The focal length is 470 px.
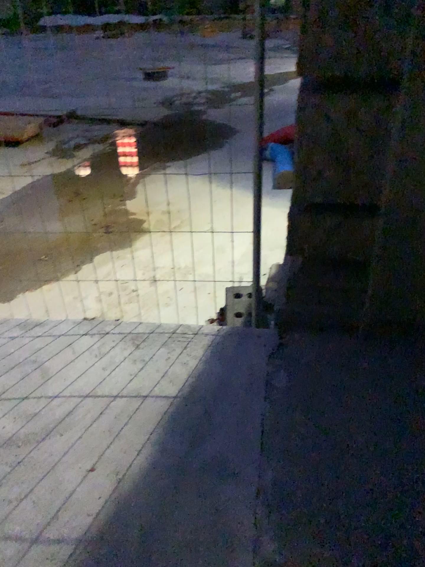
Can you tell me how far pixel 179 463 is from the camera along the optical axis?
5.54 feet

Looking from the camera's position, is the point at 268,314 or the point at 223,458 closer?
the point at 223,458

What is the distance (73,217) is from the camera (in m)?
4.45

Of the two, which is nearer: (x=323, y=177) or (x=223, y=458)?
(x=223, y=458)

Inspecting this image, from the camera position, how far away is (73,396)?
2020 mm

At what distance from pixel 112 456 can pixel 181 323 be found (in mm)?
1219

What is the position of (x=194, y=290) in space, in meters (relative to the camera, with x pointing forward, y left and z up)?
(3.07, 0.11, -0.08)

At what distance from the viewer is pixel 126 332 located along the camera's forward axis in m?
2.38

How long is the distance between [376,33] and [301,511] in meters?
1.66

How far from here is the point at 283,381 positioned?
2.03 metres

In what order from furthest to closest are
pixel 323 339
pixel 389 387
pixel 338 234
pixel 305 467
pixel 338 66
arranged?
pixel 323 339, pixel 338 234, pixel 389 387, pixel 338 66, pixel 305 467

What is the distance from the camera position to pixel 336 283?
2.26 meters

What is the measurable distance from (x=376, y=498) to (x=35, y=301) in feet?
7.41

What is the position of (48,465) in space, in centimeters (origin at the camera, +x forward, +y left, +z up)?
(173, 60, -69)

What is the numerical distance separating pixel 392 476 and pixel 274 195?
320 cm

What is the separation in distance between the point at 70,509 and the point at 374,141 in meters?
1.75

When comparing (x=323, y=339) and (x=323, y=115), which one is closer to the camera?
(x=323, y=115)

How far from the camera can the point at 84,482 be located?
5.41 ft

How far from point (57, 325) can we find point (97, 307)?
49 cm

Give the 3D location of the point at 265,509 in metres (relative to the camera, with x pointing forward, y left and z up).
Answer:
(1.50, -0.17, -0.74)

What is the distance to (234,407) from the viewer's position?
75.0 inches

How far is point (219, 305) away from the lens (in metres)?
3.00

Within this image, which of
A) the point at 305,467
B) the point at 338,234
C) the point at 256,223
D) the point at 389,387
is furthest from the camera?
the point at 256,223
